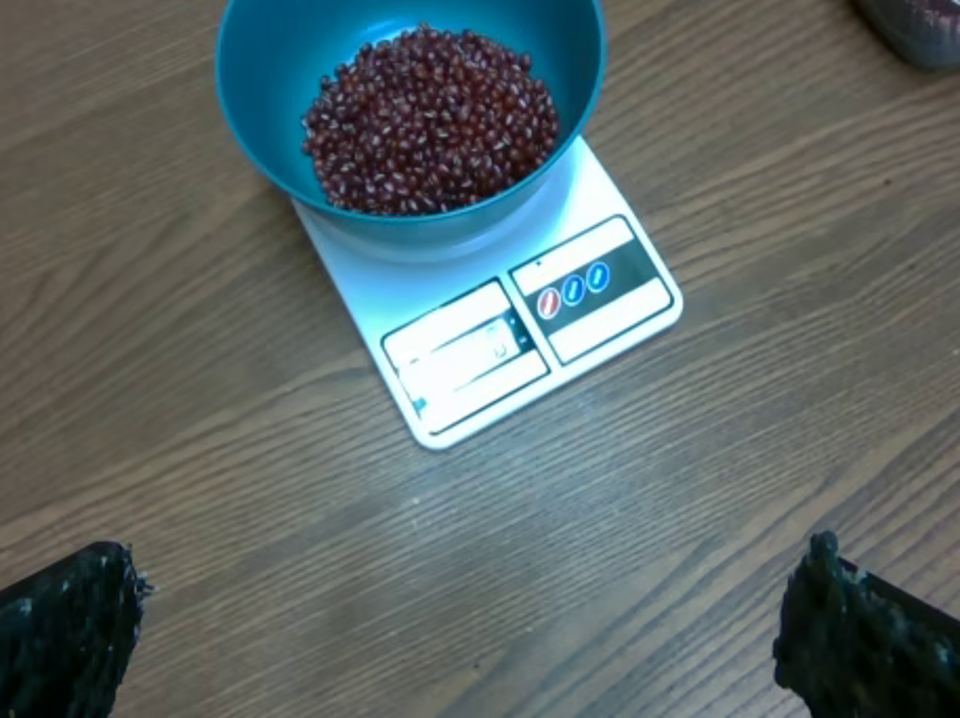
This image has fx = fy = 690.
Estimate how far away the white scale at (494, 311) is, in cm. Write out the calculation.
Real size ≈ 15.2 cm
Edge pixels: (359, 332), (620, 197)
Apparent size = √((620 - 359)² + (332 - 197)²) = 294 px
Distance = focal length · real size / apparent size = 690 · 15.2 / 294 = 35.7 cm
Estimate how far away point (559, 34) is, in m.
0.33
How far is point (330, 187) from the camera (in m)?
0.34
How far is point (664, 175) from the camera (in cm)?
38.5
